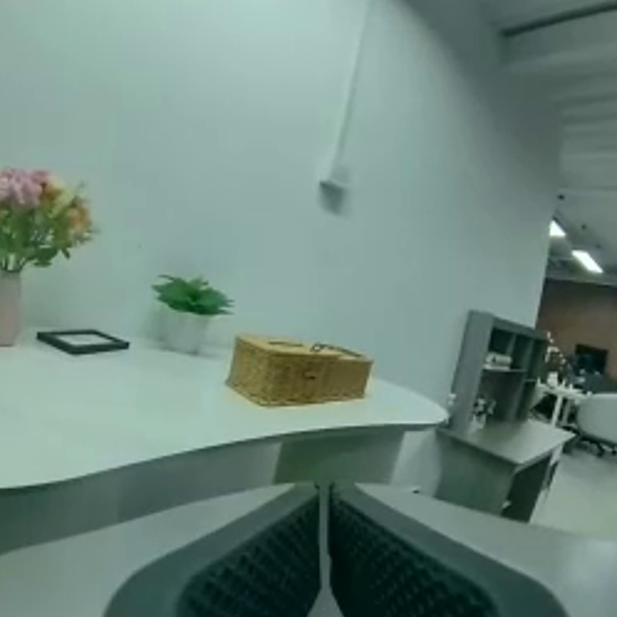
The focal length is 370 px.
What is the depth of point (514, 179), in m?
2.072
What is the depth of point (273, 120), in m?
1.046
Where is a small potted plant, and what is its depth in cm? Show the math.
Location: (189, 301)
Endpoints: (164, 335), (204, 281)
Span in the image = √((204 - 164)² + (335 - 281)²) = 67 px
Actual span ≈ 16.1 cm
Distance = focal length · actual span / span in the image = 370 · 16.1 / 67 = 88.9 cm
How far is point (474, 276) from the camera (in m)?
1.892
